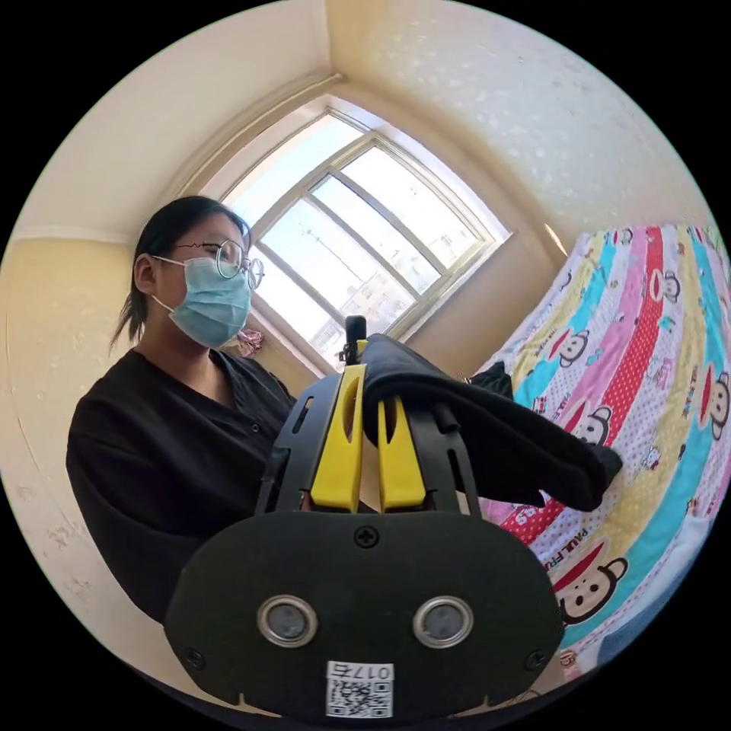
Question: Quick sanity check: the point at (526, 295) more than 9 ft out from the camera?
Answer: no

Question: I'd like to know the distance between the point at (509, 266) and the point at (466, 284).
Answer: The estimated distance from the point at (466, 284) to the point at (509, 266) is 1.4 ft.

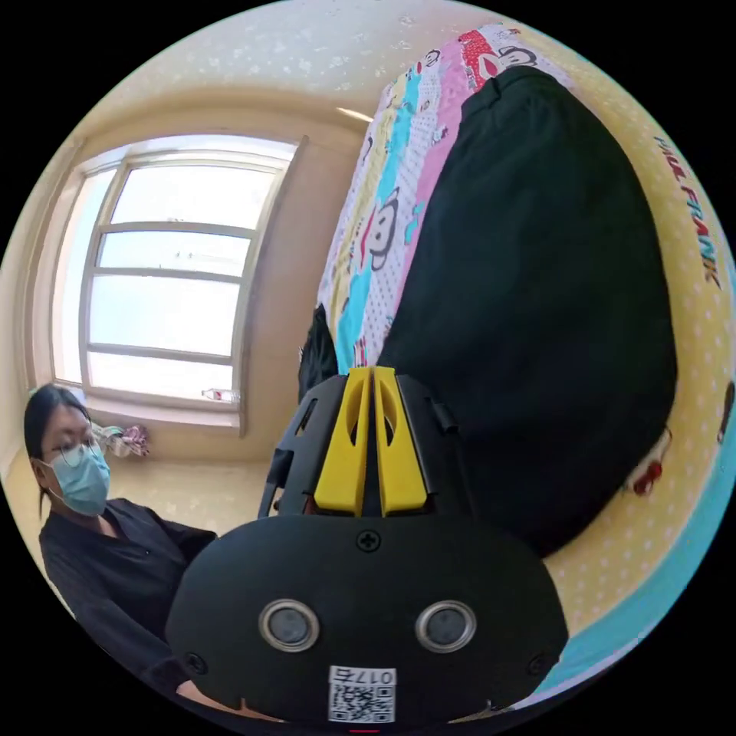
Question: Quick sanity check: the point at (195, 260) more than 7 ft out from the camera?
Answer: no

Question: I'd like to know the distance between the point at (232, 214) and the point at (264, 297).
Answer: The estimated distance from the point at (264, 297) to the point at (232, 214) is 2.2 ft.

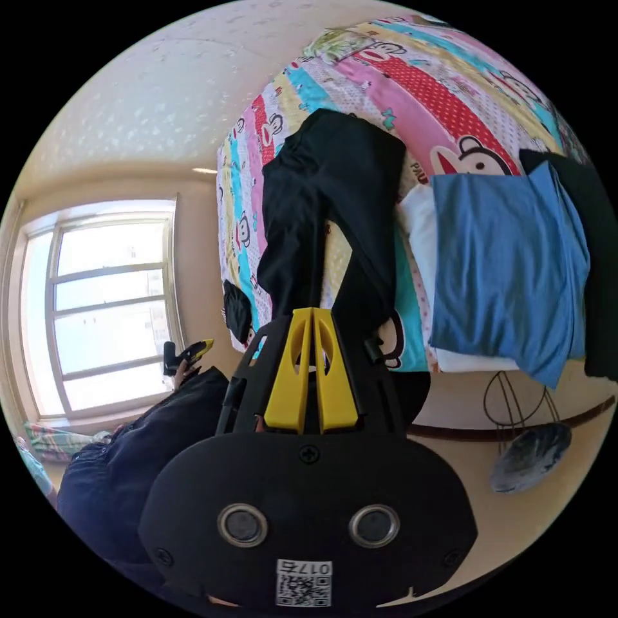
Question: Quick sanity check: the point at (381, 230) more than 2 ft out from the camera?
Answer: no

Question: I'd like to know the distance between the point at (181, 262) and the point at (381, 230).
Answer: The estimated distance from the point at (381, 230) to the point at (181, 262) is 5.3 ft.

